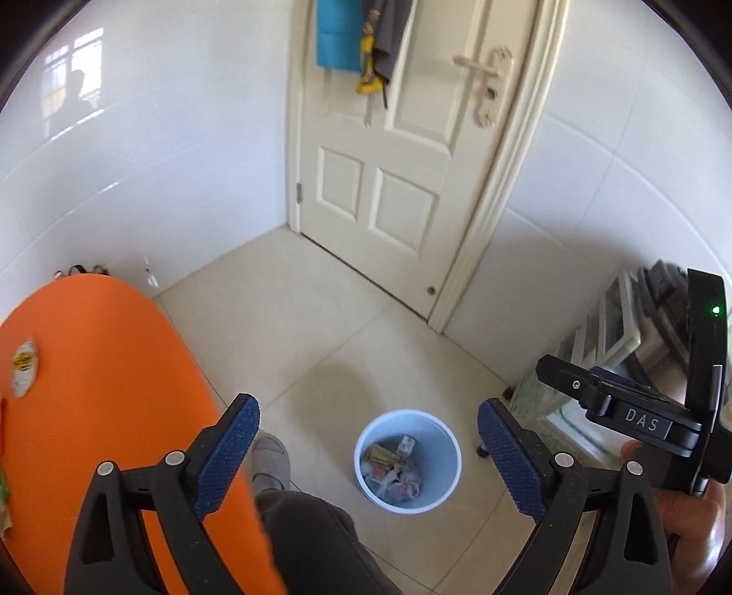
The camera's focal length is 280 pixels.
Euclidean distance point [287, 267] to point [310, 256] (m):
0.128
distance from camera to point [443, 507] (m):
0.705
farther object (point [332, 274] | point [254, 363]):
point [332, 274]
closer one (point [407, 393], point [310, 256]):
point [407, 393]
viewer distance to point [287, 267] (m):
1.249
